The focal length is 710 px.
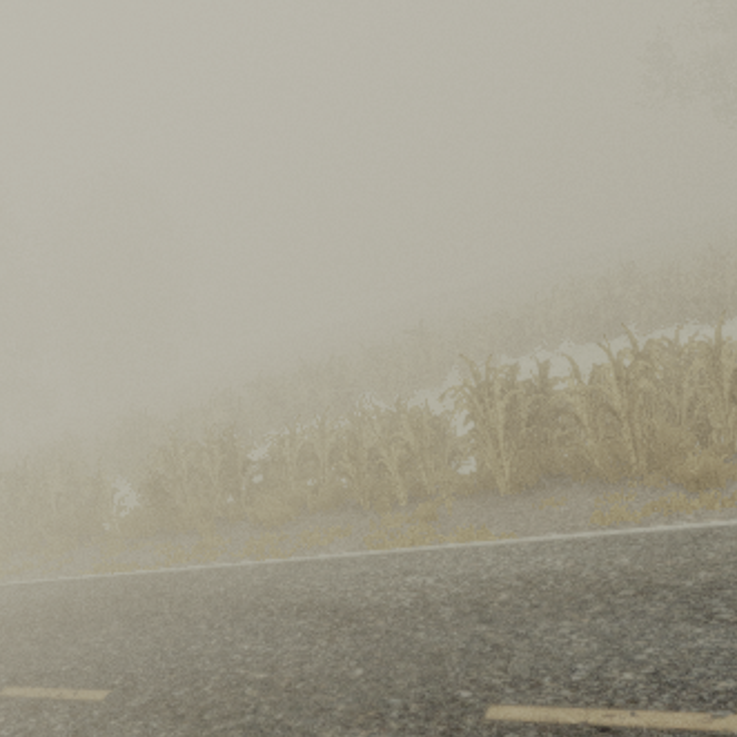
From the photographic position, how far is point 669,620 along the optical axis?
20.1 ft

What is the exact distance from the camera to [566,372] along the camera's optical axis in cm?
2309

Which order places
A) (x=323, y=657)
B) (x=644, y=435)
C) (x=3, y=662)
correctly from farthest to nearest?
(x=644, y=435) > (x=3, y=662) > (x=323, y=657)

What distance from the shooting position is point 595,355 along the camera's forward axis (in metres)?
24.2

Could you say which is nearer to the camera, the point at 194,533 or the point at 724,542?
the point at 724,542

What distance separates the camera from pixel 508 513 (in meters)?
10.3

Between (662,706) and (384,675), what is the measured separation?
224 centimetres

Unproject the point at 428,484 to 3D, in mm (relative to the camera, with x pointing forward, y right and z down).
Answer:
(12038, 958, 2009)

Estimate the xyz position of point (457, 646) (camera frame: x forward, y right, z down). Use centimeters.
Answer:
(639, 80, 257)

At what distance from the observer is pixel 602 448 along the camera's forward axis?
10279 millimetres

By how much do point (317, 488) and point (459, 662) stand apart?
7843 mm

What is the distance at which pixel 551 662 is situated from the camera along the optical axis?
5.82 m

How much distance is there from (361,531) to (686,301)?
1581cm

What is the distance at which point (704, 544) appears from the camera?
751 centimetres

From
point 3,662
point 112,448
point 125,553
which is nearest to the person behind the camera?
point 3,662

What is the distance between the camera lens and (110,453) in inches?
903

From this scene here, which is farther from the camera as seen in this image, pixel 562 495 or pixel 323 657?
pixel 562 495

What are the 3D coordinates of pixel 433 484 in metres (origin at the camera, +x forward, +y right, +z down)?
(11.99, 1.03, 2.00)

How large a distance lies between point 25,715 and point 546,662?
5396mm

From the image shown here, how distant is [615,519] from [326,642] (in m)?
4.03

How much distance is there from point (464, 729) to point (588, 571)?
110 inches

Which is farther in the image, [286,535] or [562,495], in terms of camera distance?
[286,535]
